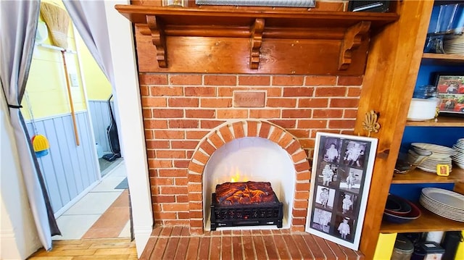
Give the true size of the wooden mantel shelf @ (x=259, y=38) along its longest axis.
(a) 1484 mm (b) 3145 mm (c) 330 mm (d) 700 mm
a
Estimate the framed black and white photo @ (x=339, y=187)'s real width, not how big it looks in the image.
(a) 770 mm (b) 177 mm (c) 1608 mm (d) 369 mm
d
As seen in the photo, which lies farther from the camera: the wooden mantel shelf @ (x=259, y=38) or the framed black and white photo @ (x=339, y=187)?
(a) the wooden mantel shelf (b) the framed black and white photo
b
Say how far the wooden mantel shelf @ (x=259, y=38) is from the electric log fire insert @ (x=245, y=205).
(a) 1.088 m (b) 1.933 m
a
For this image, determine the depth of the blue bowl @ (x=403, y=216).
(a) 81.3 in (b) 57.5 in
b
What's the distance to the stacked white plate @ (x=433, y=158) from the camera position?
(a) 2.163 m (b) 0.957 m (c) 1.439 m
c
